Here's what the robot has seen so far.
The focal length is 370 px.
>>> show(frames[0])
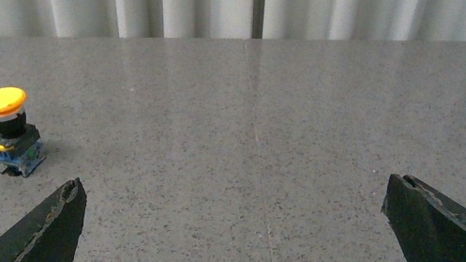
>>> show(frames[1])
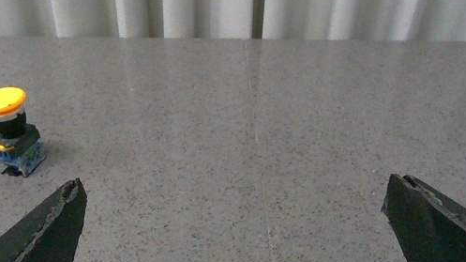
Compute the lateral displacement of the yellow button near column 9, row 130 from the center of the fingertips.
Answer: Approximately 16.8 cm to the left.
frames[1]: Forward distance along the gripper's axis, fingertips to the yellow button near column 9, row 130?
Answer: 19.0 cm in the pointing direction.
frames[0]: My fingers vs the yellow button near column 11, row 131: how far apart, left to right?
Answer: It comes to 16.7 cm to the left.
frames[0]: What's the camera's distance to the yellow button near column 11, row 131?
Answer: About 32.2 cm.
